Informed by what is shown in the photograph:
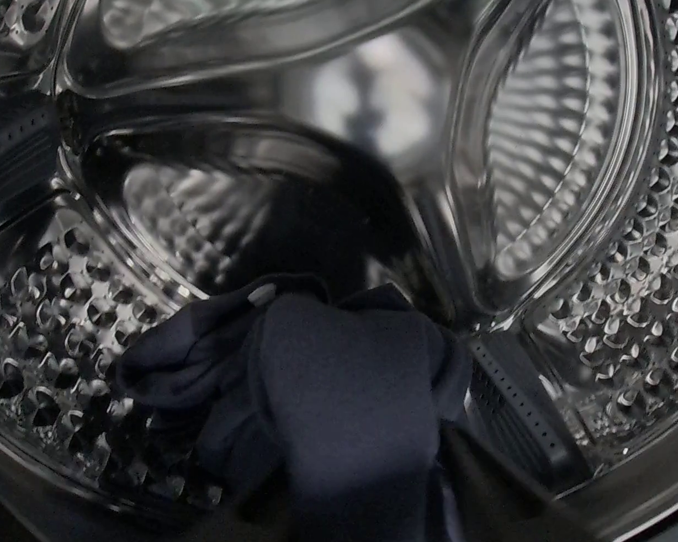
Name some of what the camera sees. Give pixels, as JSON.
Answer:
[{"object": "bunched navy garment", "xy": [340, 380]}]

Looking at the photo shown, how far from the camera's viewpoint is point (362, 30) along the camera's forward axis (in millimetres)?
145

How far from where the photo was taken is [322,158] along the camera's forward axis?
0.660ft

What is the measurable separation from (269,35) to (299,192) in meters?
0.11

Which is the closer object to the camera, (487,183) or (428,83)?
(428,83)

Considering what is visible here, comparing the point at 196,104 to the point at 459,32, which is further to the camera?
the point at 196,104

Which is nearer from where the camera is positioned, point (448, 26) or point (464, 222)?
point (448, 26)

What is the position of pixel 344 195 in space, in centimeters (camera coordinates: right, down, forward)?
(0.4, -5.8, 21.7)

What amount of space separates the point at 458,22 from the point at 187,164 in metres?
0.21

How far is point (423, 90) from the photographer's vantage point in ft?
0.54

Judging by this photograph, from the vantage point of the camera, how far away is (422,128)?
17.9 centimetres

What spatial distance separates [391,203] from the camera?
215 mm

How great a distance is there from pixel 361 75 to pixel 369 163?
6.0 centimetres

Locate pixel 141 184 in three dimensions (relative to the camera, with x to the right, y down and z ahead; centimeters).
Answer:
(-16.6, -7.1, 21.3)

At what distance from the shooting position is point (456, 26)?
136mm

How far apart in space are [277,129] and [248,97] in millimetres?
30

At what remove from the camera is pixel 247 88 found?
17.2 centimetres

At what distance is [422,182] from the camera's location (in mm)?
203
